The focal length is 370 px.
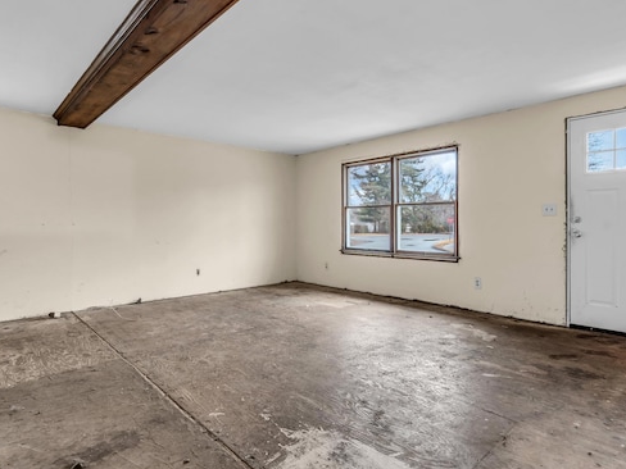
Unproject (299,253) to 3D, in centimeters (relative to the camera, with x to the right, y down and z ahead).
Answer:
(-25, 34, 708)

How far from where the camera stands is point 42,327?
13.4 feet

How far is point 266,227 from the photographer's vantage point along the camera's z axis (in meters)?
6.65

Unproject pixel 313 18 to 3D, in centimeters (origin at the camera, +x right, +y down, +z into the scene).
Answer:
(1, -137, 232)

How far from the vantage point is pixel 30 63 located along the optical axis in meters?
2.99

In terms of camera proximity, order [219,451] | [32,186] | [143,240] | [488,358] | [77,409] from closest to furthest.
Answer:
1. [219,451]
2. [77,409]
3. [488,358]
4. [32,186]
5. [143,240]

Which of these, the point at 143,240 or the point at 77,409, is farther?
the point at 143,240

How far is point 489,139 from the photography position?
174 inches

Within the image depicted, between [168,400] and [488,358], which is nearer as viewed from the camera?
[168,400]

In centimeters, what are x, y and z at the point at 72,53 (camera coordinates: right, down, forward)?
(-182, -138, 281)

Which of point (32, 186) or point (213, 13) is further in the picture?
point (32, 186)

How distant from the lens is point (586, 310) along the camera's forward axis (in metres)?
3.79

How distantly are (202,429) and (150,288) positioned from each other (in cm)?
367

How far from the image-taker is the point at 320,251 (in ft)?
21.8

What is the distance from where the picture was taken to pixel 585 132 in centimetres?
373

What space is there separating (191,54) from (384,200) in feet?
11.9

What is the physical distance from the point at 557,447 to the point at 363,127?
13.3ft

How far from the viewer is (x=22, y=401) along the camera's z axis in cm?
240

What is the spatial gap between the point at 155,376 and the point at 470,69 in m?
3.48

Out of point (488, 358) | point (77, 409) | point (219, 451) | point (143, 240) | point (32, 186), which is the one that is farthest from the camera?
point (143, 240)

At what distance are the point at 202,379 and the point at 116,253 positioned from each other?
3049 millimetres

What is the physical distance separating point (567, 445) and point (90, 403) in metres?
2.71

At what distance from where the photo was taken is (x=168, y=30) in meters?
2.22
